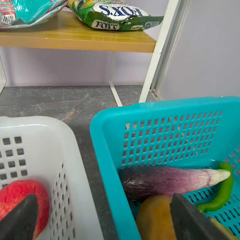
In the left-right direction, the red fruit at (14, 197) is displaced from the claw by 9 cm to the left.
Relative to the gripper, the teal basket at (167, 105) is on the right.
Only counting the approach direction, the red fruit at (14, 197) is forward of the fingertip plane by 4 cm.
